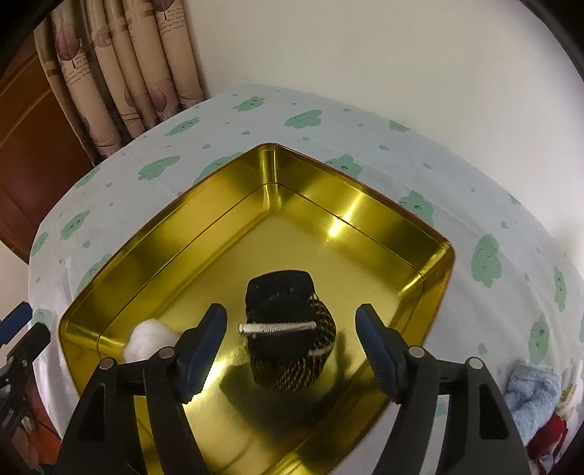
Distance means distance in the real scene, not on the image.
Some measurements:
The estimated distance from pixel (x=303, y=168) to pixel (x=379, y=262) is 3.9 inches.
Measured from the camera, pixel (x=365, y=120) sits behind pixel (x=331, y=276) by 4.8 inches.
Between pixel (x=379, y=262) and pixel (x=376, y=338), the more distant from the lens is pixel (x=379, y=262).
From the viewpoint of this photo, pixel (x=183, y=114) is 14.0 inches away.
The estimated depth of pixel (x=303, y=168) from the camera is 6.9 inches.
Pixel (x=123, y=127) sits 18.7 inches from the camera.
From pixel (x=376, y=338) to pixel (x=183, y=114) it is 18.9 inches.
